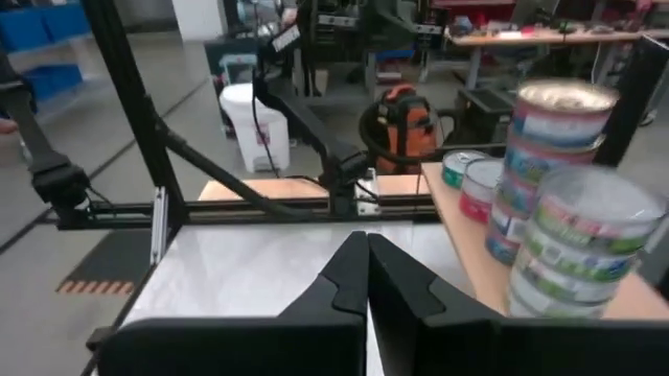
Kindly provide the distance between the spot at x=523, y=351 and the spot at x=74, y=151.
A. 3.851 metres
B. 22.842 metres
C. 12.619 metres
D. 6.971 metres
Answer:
A
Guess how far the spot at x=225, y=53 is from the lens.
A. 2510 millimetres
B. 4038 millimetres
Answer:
A
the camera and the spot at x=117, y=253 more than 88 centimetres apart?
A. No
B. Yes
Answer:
B
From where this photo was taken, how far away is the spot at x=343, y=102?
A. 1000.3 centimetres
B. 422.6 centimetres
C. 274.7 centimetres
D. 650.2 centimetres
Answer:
C
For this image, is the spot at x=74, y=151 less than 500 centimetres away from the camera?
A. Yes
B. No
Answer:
A
